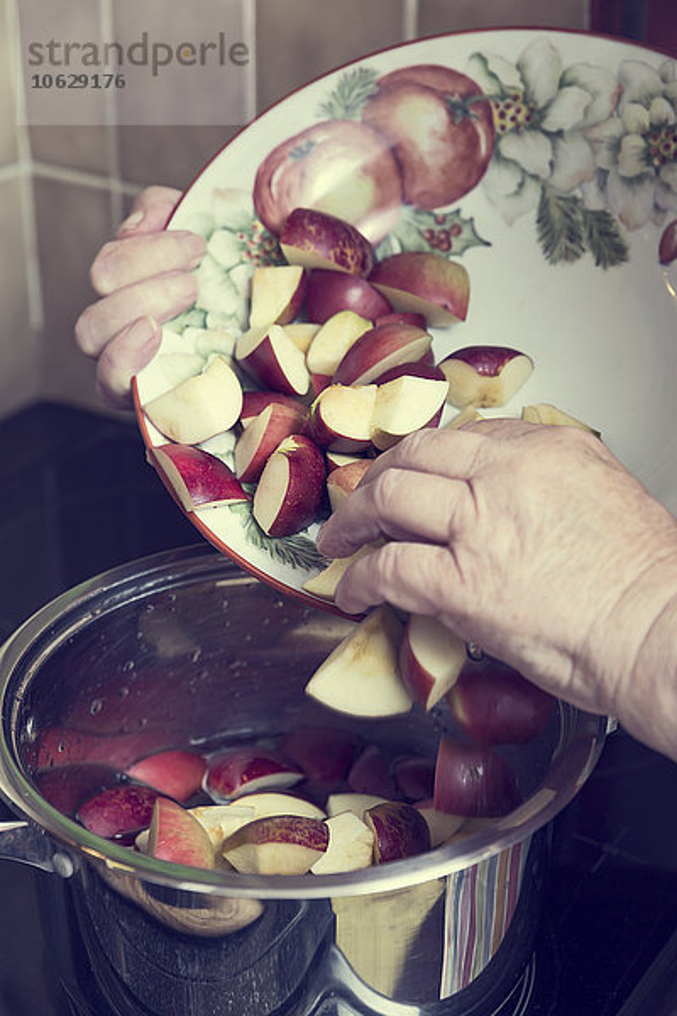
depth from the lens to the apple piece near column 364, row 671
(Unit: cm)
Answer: approx. 69.2 cm
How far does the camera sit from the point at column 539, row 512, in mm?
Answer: approx. 608 mm
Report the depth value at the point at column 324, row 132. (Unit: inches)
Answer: approx. 31.2 in
